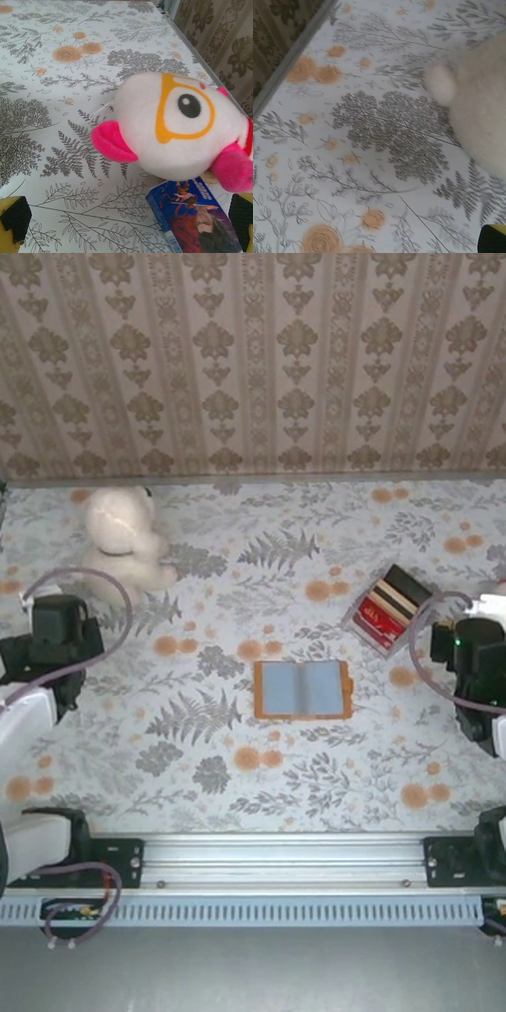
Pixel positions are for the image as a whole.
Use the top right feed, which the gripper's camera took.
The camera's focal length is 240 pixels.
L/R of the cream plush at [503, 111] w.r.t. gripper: Right.
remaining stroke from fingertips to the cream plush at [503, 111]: 4.0in.
